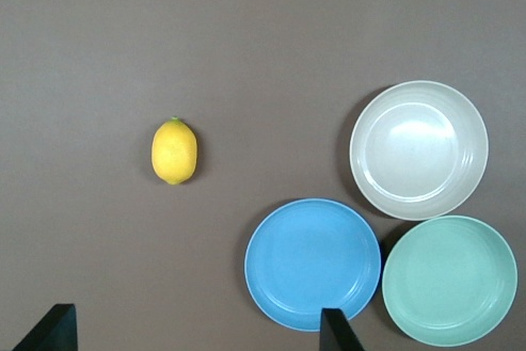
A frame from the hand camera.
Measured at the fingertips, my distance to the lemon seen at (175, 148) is 402 millimeters.
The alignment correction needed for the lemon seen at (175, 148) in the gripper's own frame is 57 millimeters to the left and 59 millimeters up.
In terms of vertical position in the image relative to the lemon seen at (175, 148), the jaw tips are further down.
